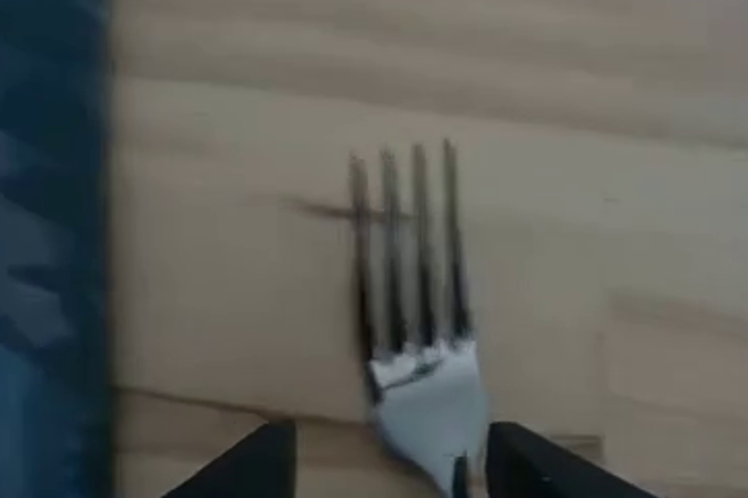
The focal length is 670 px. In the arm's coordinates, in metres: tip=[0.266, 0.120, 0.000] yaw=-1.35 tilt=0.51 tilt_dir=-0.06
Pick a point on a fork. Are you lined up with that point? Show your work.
Fork: pixel (422, 354)
Where the gripper would land: (393, 454)
Error right in the picture ≈ 0.005 m
Error up in the picture ≈ 0.017 m
Picture right, in the arm's axes = (cos(yaw), sin(yaw)) = (cos(-1.35), sin(-1.35)) = (0.219, -0.976)
Picture up, in the arm's axes = (-sin(yaw), cos(yaw)) = (0.976, 0.219)
Move = error right × picture right + error up × picture up = 0.005 × (0.219, -0.976) + 0.017 × (0.976, 0.219) = (0.018, -0.001) m
Target = tip + move = (0.266, 0.120) + (0.018, -0.001) = (0.284, 0.119) m
Length of the move = √(0.018² + (-0.001)²) = 0.018 m
Lined up (within 0.02 m)? 0.018 < 0.02, so yes
